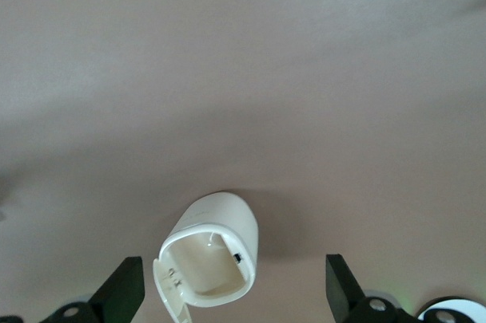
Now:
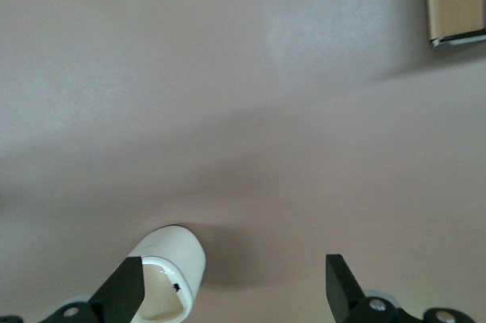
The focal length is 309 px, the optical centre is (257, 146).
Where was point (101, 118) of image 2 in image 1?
[136, 70]
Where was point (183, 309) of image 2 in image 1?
[245, 281]
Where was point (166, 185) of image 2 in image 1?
[213, 146]
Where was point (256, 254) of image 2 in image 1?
[313, 221]
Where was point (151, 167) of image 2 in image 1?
[195, 126]
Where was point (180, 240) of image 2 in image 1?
[233, 207]
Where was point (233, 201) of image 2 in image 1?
[290, 162]
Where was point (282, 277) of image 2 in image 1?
[342, 247]
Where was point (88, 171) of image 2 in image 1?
[123, 133]
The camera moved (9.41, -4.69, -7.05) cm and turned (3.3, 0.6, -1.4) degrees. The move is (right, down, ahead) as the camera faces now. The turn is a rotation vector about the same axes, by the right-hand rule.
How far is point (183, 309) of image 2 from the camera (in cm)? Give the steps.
Same point in image 1: (245, 281)
Lens distortion: small
With the camera's turn undone = (245, 281) rotated by (-3.3, -0.6, 1.4) degrees = (238, 302)
Parallax in x = 238 − 183 = 55 px
Pixels from centre = 238 − 257 = -19 px
Depth = (focal length × move right − pixels from centre × move ahead) ÷ parallax = (309 × 9.41 − (-19) × (-7.05)) ÷ 55 = (2907.69 − 133.95) ÷ 55 = 2773.74 ÷ 55 = 50.4 cm
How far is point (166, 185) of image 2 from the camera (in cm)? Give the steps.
Same point in image 1: (213, 146)
Lens distortion: small
With the camera's turn undone = (213, 146) rotated by (-3.3, -0.6, 1.4) degrees = (209, 163)
Parallax in x = 209 − 166 = 43 px
Pixels from centre = 209 − 257 = -48 px
Depth = (focal length × move right − pixels from centre × move ahead) ÷ parallax = (309 × 9.41 − (-48) × (-7.05)) ÷ 43 = (2907.69 − 338.4) ÷ 43 = 2569.29 ÷ 43 = 59.8 cm
